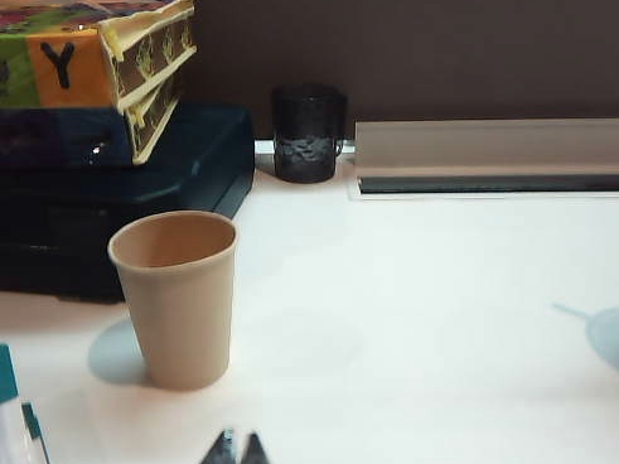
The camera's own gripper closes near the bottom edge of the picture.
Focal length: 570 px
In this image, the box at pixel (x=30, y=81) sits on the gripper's left.
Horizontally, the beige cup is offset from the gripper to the left.
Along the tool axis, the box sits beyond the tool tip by 0.337 metres.
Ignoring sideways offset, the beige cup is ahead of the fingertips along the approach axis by 0.195 metres.
